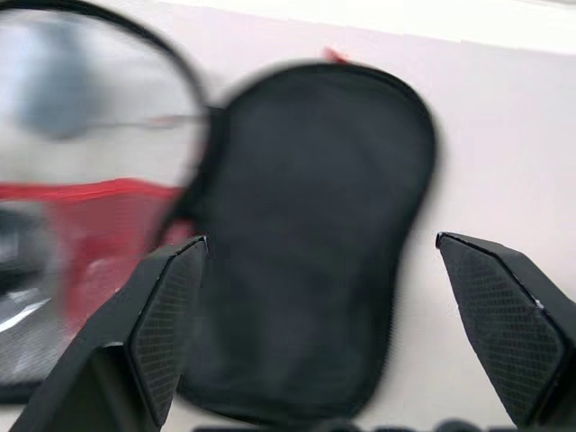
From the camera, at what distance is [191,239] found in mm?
97

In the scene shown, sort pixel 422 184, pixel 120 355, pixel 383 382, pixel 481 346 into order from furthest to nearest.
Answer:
pixel 422 184, pixel 383 382, pixel 481 346, pixel 120 355

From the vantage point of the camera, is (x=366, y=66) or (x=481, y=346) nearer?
(x=481, y=346)

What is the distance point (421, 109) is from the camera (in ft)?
0.864

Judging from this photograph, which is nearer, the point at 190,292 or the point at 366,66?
the point at 190,292

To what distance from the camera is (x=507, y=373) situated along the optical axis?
0.237 feet

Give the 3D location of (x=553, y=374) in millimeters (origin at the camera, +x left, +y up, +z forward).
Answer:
(-46, -27, 60)

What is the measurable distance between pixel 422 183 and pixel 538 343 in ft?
0.580

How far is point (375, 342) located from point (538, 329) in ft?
0.402

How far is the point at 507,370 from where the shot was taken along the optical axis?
0.072 metres

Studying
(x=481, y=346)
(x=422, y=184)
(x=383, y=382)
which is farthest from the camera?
(x=422, y=184)

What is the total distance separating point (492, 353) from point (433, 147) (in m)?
0.193

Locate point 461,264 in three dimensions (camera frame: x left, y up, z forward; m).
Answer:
(-0.047, -0.013, 0.092)

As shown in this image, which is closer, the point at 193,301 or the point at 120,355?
the point at 120,355

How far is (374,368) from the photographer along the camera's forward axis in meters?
0.171

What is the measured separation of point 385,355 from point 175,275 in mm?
132

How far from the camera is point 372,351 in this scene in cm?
17.5

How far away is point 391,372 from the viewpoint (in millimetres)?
167

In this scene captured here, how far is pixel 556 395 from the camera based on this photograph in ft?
0.202

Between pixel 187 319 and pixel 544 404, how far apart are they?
0.244 feet

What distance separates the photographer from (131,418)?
0.212ft

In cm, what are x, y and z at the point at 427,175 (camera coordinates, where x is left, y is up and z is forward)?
(-9.5, 2.7, 23.2)
